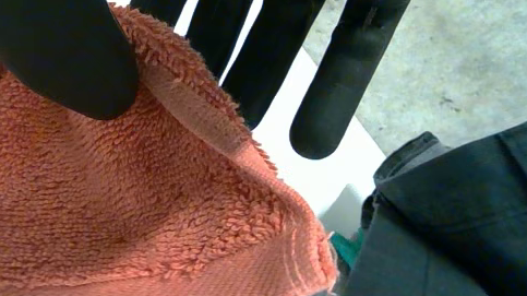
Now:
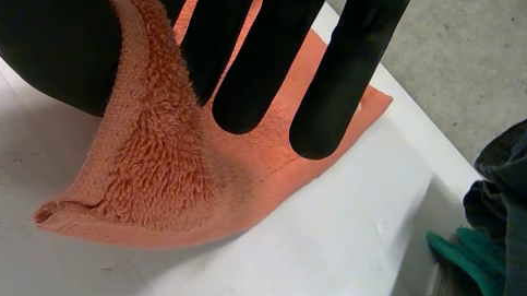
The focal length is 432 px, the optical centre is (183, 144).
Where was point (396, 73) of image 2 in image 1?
hidden
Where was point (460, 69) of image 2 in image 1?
[387, 79]
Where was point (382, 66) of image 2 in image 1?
hidden
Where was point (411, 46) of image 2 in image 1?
hidden
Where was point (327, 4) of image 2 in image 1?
hidden
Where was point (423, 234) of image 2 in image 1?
[329, 232]
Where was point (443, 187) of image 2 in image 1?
[359, 188]
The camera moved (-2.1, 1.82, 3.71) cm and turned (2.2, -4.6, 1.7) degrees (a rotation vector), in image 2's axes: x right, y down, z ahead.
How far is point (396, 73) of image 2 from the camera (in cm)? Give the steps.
Match in image 1: hidden, so can't triangulate
Depth ≈ 58.0 cm
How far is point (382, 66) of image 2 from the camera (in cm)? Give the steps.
Match in image 1: hidden, so can't triangulate
Depth ≈ 58.2 cm
